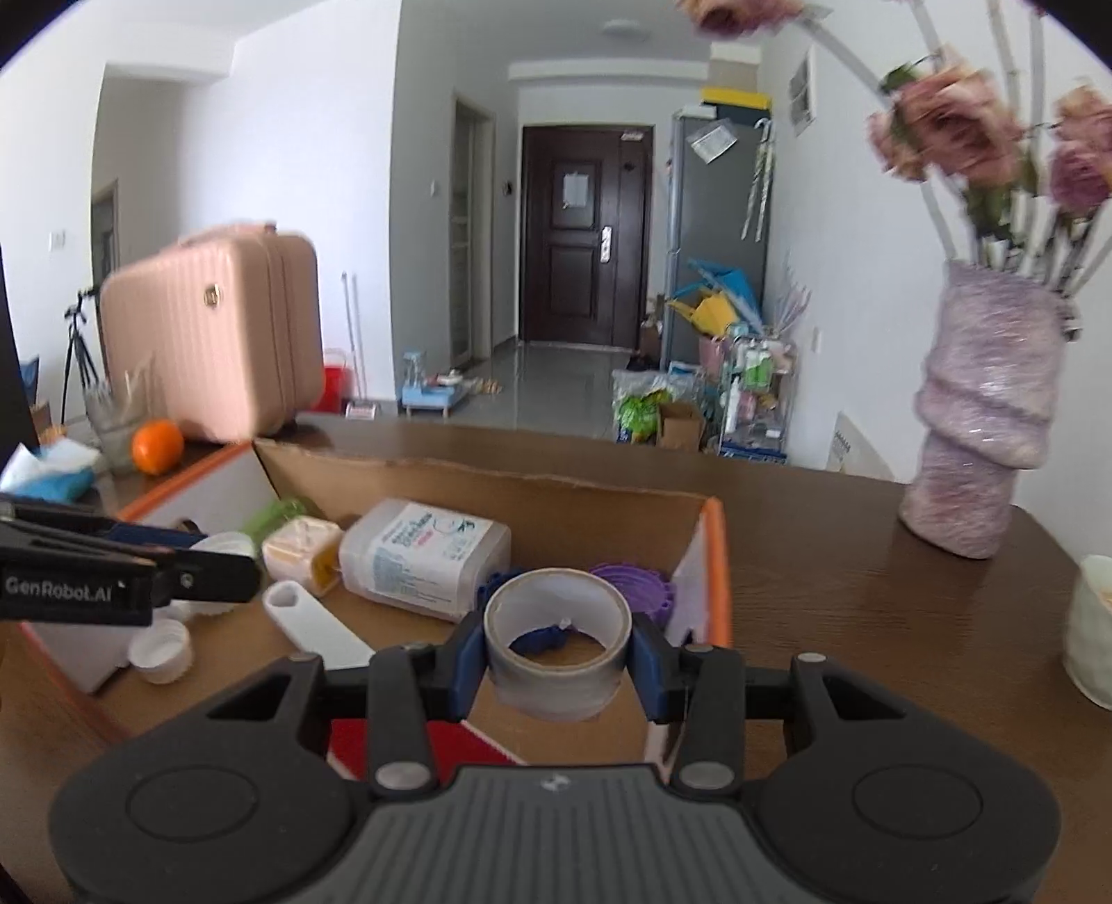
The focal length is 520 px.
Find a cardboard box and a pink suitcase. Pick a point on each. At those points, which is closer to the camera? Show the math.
Cardboard box: pixel (677, 422), depth ≈ 211.4 cm
Pink suitcase: pixel (222, 312), depth ≈ 40.8 cm
Depths: 40.8 < 211.4
Answer: pink suitcase
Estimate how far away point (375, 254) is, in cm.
239.1
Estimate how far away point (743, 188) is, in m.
2.257
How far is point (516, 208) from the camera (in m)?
4.072
